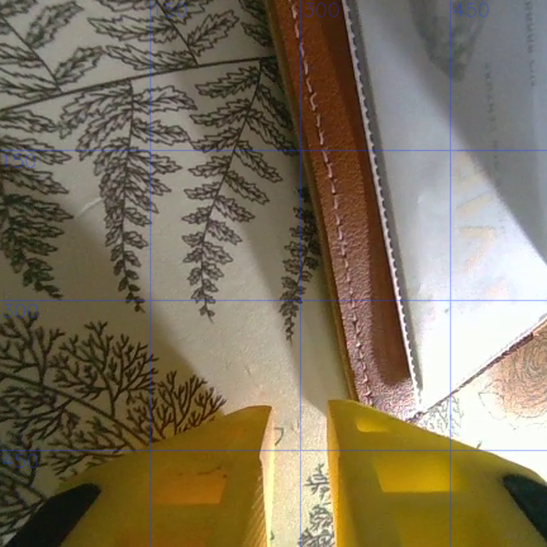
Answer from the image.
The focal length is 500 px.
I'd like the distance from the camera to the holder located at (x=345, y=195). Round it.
9 centimeters
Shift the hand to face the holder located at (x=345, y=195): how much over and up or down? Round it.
right 1 centimeter, up 4 centimeters
